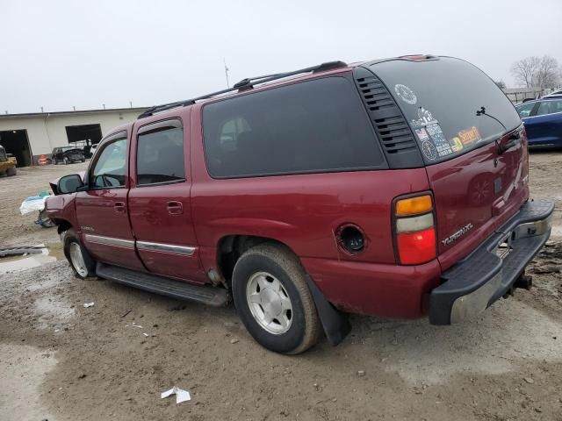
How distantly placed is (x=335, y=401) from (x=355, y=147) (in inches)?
59.5

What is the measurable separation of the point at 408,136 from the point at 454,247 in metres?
0.70

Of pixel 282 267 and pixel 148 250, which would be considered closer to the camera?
pixel 282 267

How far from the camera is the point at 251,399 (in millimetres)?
2807

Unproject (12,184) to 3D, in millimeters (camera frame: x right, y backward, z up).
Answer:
(-13257, -22094, 1280)

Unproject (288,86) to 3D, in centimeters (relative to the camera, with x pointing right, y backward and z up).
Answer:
(5, -289, 80)

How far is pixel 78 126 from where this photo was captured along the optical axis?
1673 inches

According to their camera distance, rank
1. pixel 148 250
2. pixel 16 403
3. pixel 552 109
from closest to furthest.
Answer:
pixel 16 403 → pixel 148 250 → pixel 552 109

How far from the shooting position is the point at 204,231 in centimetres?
336

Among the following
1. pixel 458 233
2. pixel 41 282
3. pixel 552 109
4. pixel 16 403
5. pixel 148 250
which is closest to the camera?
pixel 458 233

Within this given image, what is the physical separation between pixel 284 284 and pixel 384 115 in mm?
1267

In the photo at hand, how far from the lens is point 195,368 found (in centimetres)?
325

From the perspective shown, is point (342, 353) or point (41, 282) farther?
point (41, 282)

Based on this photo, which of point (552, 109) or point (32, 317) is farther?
point (552, 109)

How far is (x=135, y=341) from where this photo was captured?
3799mm

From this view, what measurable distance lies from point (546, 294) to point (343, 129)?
2.39 m

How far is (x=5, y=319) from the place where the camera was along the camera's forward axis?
4.67 meters

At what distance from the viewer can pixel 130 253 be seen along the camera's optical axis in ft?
14.1

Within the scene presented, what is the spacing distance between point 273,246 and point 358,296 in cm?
72

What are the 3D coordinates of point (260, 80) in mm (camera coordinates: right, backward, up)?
(-154, -3330, 971)

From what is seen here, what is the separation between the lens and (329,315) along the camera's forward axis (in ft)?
9.31

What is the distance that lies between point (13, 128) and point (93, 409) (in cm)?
4168

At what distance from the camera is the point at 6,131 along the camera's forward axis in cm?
3769
